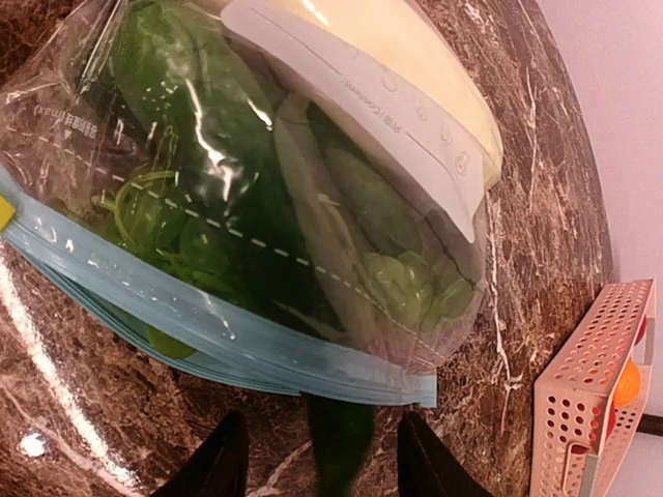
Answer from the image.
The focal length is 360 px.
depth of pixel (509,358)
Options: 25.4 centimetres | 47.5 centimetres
25.4 centimetres
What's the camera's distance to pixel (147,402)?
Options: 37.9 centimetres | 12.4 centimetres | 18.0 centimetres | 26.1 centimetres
12.4 centimetres
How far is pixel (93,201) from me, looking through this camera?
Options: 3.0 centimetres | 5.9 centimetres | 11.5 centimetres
11.5 centimetres
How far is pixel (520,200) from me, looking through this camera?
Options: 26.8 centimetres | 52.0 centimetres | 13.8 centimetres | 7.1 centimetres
26.8 centimetres
